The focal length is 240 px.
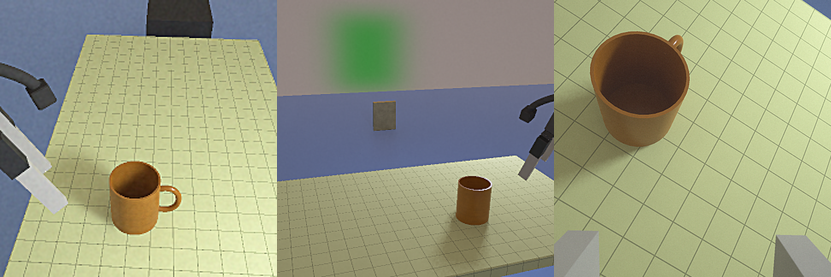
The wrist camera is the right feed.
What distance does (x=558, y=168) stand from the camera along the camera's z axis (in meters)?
0.256

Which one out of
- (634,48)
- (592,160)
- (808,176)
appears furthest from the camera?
(808,176)

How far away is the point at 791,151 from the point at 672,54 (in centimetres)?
21.0

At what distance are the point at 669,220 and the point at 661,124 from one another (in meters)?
0.113

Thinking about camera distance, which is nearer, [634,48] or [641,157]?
[634,48]

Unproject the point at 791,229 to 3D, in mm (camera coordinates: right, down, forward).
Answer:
(123, 113, 300)

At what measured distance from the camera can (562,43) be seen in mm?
296

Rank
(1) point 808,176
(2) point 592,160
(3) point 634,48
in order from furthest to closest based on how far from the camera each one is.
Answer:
(1) point 808,176 > (2) point 592,160 > (3) point 634,48

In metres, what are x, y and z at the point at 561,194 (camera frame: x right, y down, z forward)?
(-0.135, 0.057, 0.250)

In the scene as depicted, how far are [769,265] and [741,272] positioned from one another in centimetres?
3.5

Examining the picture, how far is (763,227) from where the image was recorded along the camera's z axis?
0.292 metres

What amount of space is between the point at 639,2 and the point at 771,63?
0.212 m

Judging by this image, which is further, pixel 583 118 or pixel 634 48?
pixel 583 118

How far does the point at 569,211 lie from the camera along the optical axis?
0.248 m

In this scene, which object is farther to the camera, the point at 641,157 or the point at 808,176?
the point at 808,176

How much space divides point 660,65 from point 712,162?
12.9cm

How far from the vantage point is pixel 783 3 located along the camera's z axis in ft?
1.340

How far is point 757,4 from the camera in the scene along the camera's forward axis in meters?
0.393

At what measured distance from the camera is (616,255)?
0.809 feet

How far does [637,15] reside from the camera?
33.3cm

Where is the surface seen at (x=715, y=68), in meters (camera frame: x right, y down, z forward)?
(0.032, -0.098, 0.339)

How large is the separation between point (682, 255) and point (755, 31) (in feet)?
1.091

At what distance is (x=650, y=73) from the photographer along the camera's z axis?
27.7cm
